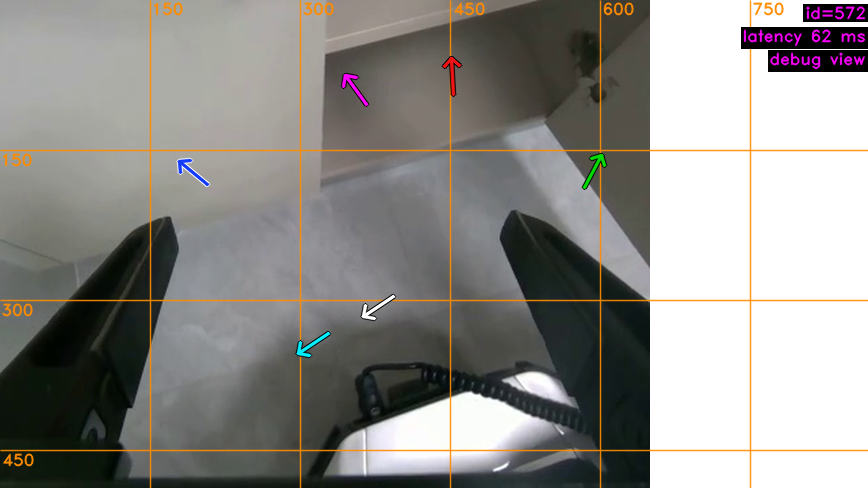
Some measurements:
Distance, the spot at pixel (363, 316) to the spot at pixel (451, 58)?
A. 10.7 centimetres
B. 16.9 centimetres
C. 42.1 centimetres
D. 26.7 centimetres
C. 42.1 centimetres
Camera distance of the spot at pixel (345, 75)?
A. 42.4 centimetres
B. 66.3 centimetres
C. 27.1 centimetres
B. 66.3 centimetres
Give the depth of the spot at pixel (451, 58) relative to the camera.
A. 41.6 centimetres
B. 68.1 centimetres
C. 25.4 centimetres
B. 68.1 centimetres
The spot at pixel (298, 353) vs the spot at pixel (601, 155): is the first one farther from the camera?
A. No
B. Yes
B. Yes
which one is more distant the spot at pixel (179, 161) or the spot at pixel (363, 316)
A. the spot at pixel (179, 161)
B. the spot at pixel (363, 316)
B. the spot at pixel (363, 316)
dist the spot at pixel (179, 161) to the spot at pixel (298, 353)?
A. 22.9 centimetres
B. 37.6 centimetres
B. 37.6 centimetres
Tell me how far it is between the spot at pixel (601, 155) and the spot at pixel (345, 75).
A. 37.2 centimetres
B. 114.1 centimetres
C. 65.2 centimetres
A. 37.2 centimetres
